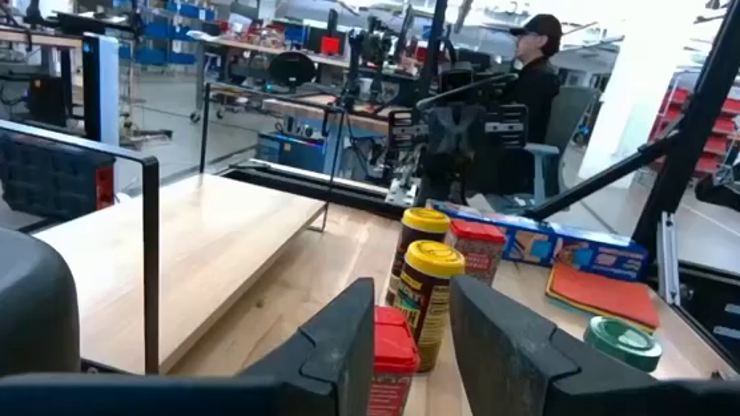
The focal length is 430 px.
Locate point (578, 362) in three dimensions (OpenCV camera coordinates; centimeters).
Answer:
(3.0, 2.2, 6.1)

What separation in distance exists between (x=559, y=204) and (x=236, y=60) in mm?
3396

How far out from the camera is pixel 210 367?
34.2 centimetres

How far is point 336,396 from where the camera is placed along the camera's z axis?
5.4cm

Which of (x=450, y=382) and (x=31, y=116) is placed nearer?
(x=450, y=382)

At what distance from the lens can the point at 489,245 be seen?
503 mm

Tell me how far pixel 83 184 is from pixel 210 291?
207.9 cm

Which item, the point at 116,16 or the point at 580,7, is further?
the point at 580,7

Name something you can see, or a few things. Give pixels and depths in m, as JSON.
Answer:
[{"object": "red-topped tin", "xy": [394, 348], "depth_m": 0.265}]

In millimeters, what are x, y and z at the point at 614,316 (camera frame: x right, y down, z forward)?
(309, 138, 537)

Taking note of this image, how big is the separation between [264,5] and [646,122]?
346.3 cm

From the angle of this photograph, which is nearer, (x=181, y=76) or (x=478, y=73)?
(x=478, y=73)

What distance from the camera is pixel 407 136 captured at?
1.965 feet

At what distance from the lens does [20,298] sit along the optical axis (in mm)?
127

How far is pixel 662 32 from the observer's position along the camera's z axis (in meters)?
3.65

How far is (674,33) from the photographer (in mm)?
3633

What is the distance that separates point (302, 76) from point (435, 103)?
104.78 inches

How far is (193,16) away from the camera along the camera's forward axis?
12.066 ft
